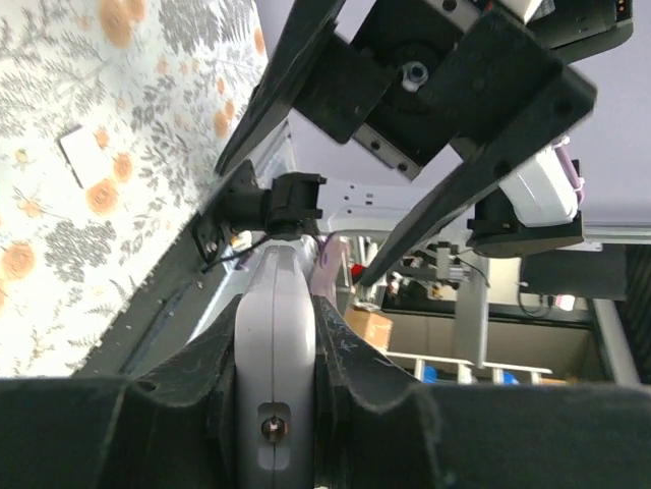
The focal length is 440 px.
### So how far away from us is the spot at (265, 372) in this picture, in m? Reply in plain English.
Along the camera's viewing axis, the spot at (265, 372) is 0.084m out.

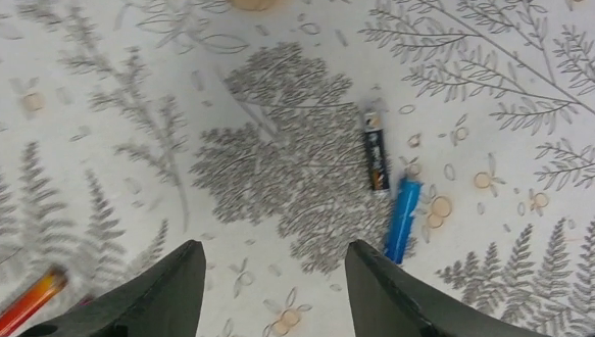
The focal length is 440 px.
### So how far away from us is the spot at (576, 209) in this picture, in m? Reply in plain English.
Along the camera's viewing axis, the spot at (576, 209) is 0.233m out.

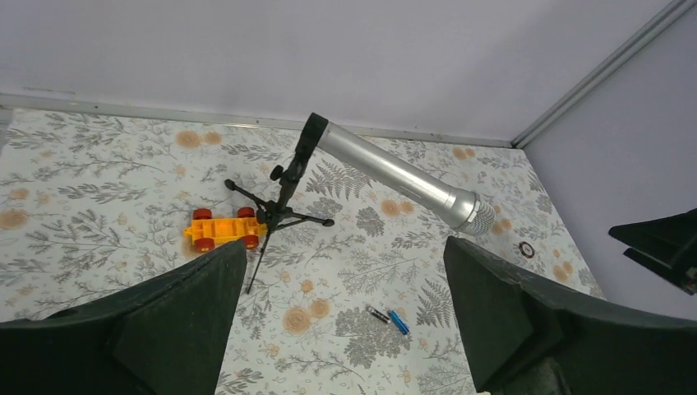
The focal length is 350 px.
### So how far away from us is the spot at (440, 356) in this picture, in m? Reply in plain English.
Along the camera's viewing axis, the spot at (440, 356) is 0.574m out.

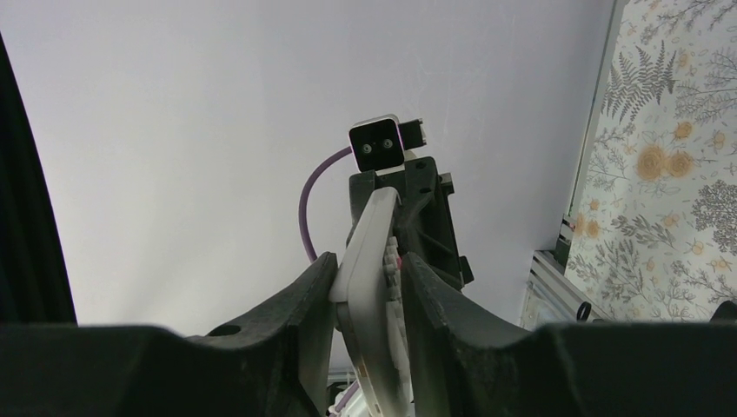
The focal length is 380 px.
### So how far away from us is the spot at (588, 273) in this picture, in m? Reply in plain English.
Along the camera's viewing axis, the spot at (588, 273) is 0.593m out.

